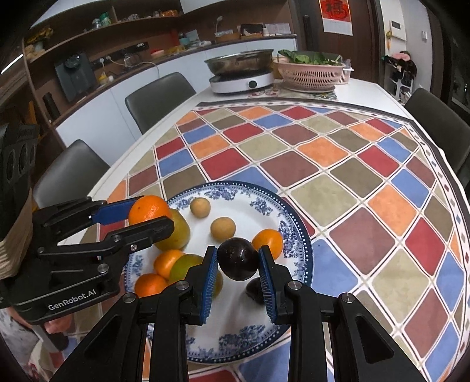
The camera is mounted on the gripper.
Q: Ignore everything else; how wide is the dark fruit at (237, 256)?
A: Around 2.6 centimetres across.
